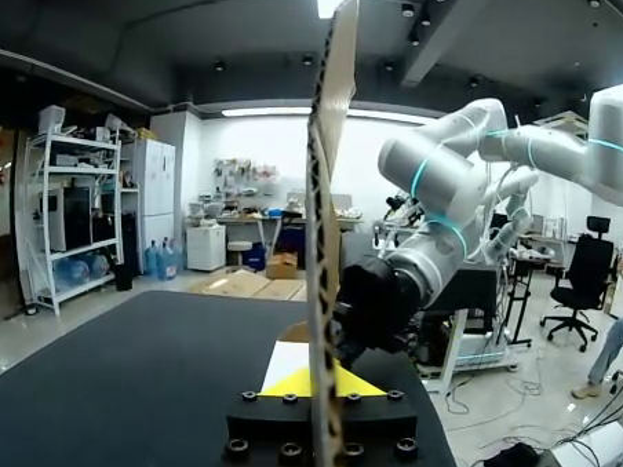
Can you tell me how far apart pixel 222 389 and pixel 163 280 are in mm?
3526

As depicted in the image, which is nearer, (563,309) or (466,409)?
(466,409)

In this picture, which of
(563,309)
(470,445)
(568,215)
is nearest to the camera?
(470,445)

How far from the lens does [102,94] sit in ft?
10.139

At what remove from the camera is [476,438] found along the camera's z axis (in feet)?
3.132

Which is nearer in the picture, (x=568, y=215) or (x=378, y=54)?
(x=378, y=54)

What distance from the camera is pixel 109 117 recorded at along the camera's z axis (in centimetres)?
294.8

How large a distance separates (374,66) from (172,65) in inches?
133.36

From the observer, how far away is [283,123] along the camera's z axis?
498.4 centimetres

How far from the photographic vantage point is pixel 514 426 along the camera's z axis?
96.8 centimetres

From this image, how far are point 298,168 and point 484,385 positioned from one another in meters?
4.368

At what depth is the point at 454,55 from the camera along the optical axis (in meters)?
3.388

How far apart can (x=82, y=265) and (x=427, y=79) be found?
5.598 m

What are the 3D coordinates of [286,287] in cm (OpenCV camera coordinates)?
(-14.9, 30.9, 166.1)

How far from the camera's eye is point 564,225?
14.433ft

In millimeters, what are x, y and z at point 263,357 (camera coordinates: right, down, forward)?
(-81, 204, 448)

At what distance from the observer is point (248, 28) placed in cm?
317.8

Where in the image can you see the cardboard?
(327, 188)
